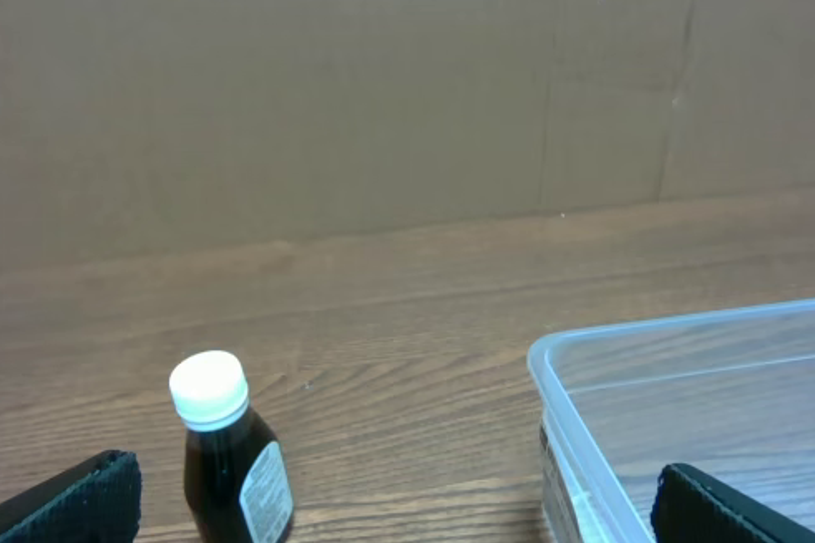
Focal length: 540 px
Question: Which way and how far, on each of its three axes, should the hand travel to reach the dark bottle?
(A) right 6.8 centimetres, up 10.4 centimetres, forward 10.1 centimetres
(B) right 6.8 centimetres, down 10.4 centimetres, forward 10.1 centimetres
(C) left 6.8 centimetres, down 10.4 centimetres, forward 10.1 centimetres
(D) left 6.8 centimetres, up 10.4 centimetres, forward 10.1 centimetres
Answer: (C) left 6.8 centimetres, down 10.4 centimetres, forward 10.1 centimetres

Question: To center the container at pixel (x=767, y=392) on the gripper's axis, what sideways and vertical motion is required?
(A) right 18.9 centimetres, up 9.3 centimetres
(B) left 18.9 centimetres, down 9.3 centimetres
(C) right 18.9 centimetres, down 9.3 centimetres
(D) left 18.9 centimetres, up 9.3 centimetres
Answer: (C) right 18.9 centimetres, down 9.3 centimetres

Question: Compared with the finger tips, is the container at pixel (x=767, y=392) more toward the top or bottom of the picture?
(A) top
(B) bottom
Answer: (A) top

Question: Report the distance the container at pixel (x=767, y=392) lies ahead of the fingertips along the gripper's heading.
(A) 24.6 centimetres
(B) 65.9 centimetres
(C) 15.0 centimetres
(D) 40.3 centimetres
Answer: (C) 15.0 centimetres

